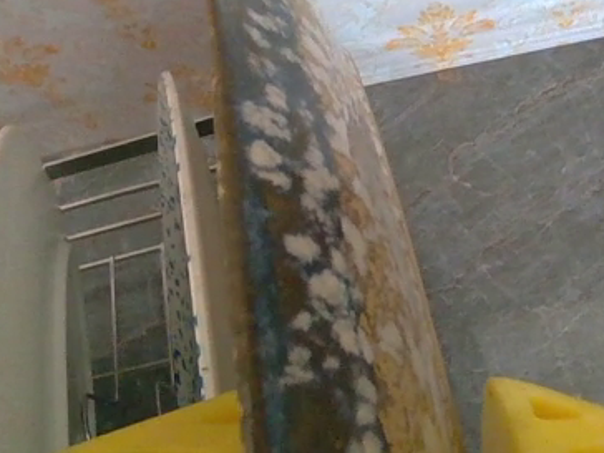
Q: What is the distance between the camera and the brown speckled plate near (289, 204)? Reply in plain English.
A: Around 6.8 centimeters.
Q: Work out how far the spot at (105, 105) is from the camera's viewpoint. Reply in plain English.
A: About 38.5 centimeters from the camera.
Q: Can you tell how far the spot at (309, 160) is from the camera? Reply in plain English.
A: Maybe 7.5 centimeters.
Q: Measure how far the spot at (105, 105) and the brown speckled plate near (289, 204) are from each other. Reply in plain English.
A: Straight line: 34.2 centimeters.
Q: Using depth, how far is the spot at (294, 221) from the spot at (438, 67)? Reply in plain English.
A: 32.6 centimeters
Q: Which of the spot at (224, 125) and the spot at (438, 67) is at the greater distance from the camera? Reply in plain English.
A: The spot at (438, 67), it's more distant.
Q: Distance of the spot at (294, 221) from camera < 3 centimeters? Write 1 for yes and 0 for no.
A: 0
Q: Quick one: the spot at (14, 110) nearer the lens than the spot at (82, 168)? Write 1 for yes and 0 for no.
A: 0
